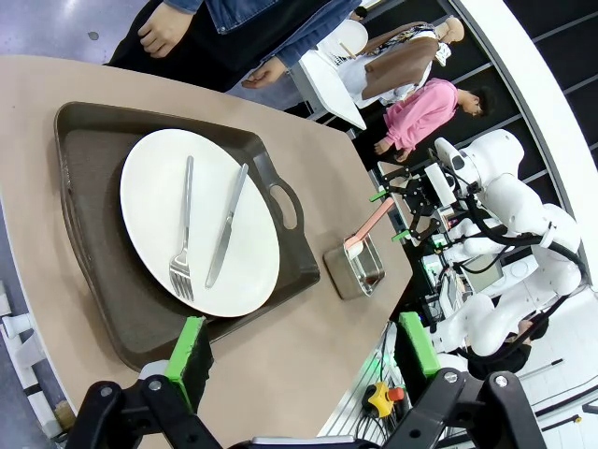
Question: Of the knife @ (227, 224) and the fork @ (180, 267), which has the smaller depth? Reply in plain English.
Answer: the fork

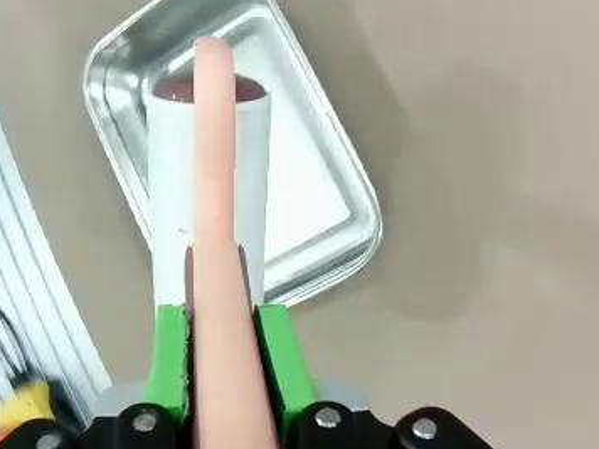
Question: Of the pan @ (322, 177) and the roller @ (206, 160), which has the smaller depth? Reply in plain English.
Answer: the roller

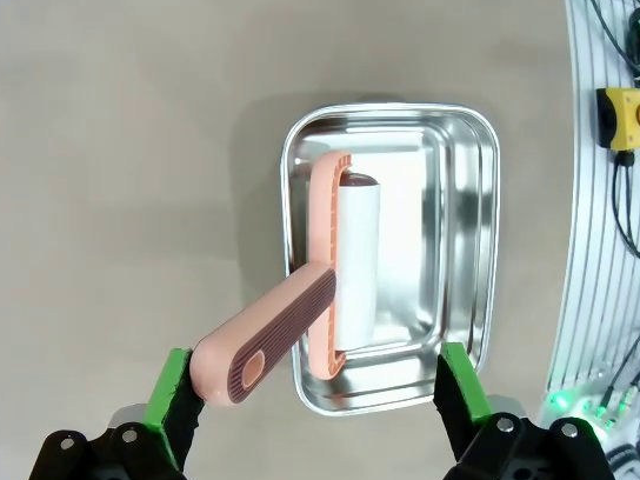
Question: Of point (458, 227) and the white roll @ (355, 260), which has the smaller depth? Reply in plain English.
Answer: the white roll @ (355, 260)

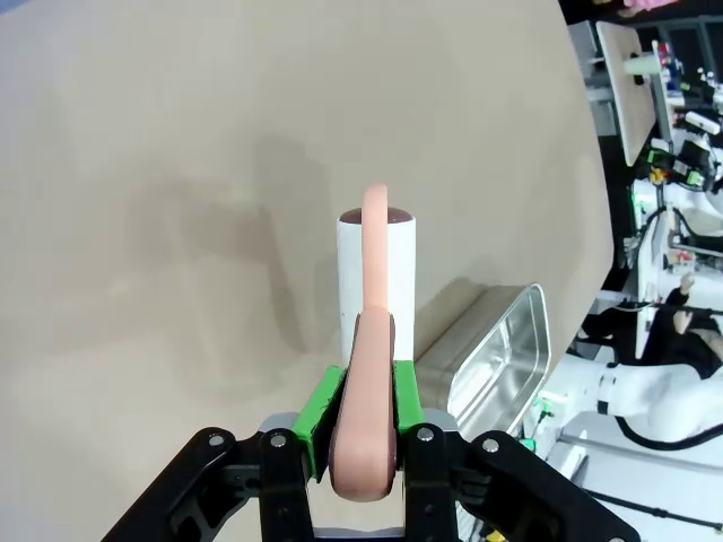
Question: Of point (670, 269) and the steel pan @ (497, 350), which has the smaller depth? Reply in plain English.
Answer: the steel pan @ (497, 350)

